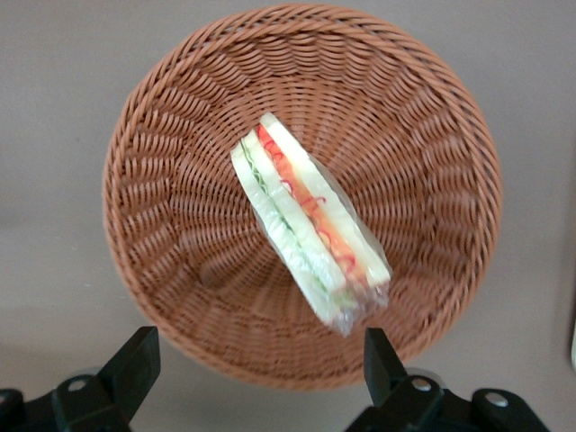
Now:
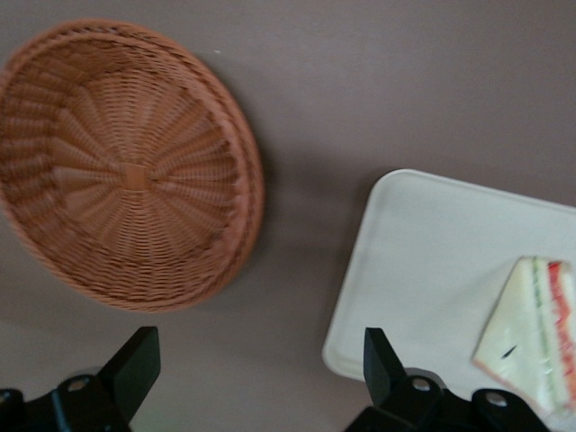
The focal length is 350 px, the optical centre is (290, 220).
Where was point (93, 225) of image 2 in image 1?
[244, 291]
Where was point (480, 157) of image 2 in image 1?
out of view
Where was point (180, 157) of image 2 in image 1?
[345, 169]
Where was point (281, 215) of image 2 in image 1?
hidden
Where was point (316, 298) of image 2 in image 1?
[546, 293]
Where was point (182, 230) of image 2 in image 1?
hidden
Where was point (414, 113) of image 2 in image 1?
out of view
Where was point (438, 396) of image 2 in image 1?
on the gripper
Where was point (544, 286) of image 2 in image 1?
out of view
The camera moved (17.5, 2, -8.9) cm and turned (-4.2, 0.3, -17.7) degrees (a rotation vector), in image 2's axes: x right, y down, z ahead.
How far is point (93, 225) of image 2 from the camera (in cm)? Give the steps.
Same point in image 1: (244, 291)
Lens distortion: small
Corrected for the turn = (244, 291) rotated by (4.2, -0.3, 17.7) degrees = (227, 248)
Disparity in x = 227 - 93 = 134 px
Pixels from centre = 227 - 290 = -63 px
Depth = (focal length · move right - pixels from centre · move ahead) / disparity = (350 · 17.5 - (-63) · (-8.9)) / 134 = (6125 - 560.7) / 134 = 5564.3 / 134 = 41.5 cm
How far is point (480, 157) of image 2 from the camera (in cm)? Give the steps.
Same point in image 1: out of view, so can't triangulate
Depth ≈ 34.3 cm
